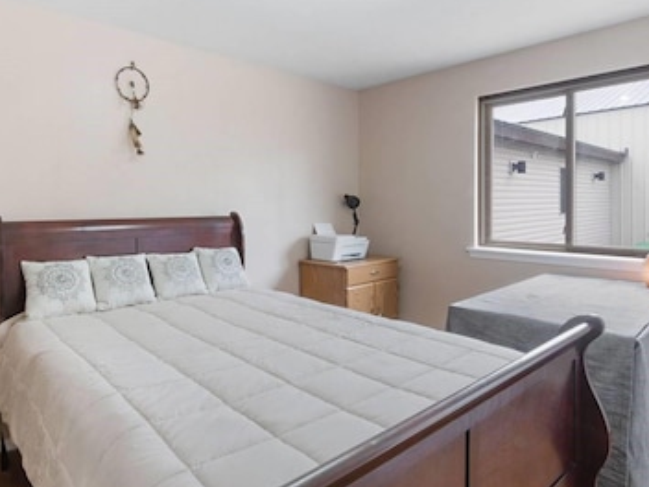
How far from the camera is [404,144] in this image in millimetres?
4038

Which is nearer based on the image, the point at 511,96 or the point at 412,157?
the point at 511,96

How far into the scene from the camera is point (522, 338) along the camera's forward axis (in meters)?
1.95

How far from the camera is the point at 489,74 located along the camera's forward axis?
11.2ft

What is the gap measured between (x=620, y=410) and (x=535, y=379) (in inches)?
23.1

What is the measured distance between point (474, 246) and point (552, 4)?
168 cm

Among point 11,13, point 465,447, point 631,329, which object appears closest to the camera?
point 465,447

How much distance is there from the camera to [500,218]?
11.6 ft

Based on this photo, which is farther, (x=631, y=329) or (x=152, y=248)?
(x=152, y=248)

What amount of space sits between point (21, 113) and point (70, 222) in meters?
0.61

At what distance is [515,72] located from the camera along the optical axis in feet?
10.6

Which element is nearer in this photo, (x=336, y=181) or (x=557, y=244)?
(x=557, y=244)

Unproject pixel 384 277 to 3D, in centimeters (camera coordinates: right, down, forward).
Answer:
(53, 29, 396)

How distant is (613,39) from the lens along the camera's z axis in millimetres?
2721

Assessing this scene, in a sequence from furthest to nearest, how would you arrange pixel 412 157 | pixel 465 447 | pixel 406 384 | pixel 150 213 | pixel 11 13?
1. pixel 412 157
2. pixel 150 213
3. pixel 11 13
4. pixel 406 384
5. pixel 465 447

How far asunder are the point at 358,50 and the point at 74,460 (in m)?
2.95

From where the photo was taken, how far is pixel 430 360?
1.58 m

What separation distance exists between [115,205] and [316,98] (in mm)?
1877

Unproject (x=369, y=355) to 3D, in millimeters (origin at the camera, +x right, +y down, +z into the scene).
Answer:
(172, 394, 1684)

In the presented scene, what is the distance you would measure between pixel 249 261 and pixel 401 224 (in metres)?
1.29

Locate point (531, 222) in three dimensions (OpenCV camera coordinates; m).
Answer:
(1.54, -0.15, 3.38)

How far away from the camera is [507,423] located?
1.17m

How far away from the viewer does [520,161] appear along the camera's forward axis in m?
3.51
